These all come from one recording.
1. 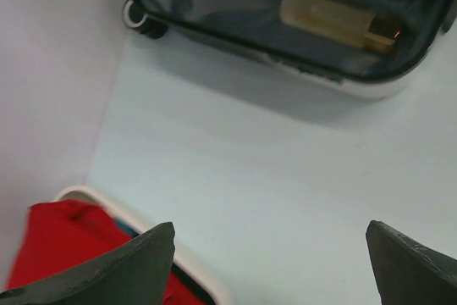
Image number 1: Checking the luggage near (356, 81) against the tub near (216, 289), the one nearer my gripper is the luggage.
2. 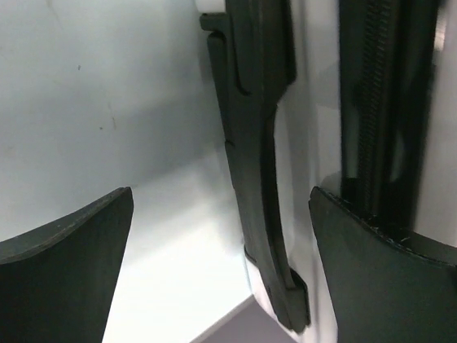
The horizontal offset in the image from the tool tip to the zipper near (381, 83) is 0.054m right.
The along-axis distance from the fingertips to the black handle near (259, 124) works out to 0.013m.
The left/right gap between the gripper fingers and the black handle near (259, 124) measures 0.019m right.
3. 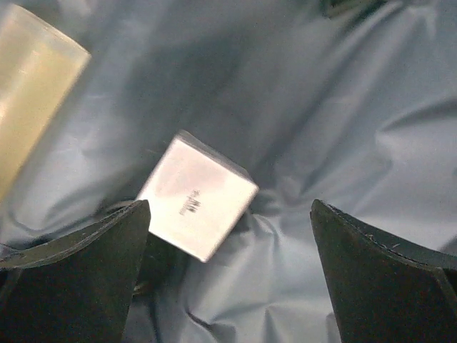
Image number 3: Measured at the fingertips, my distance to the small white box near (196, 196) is 0.023m.
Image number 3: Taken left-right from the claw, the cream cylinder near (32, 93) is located 0.117m left.
